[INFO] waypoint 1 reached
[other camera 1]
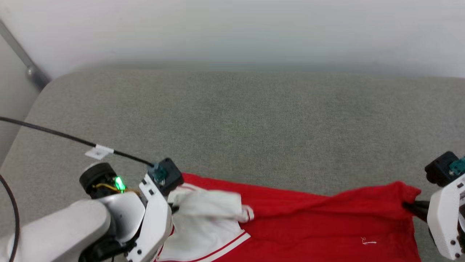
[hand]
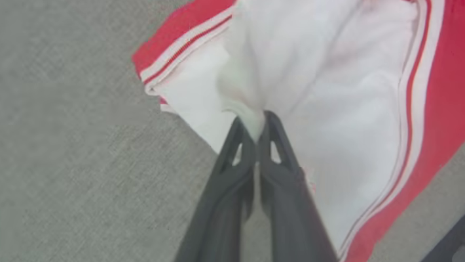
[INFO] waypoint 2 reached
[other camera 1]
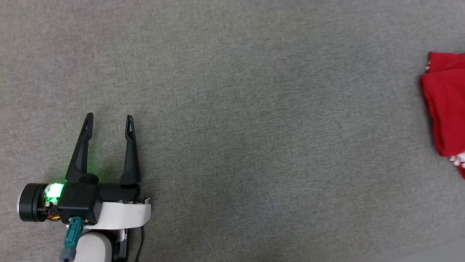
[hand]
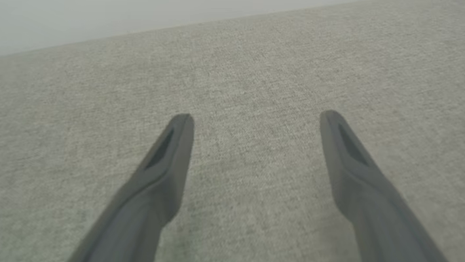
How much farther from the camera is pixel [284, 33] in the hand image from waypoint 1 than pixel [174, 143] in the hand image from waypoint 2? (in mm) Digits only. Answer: 62
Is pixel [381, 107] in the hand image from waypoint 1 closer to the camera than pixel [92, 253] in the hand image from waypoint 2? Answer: No.
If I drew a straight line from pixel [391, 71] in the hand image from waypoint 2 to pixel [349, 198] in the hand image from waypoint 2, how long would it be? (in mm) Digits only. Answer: 139
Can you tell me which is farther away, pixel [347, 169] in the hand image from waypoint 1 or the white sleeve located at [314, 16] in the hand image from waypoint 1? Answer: pixel [347, 169] in the hand image from waypoint 1
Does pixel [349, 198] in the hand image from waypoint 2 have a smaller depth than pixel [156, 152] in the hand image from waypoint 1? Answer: Yes.
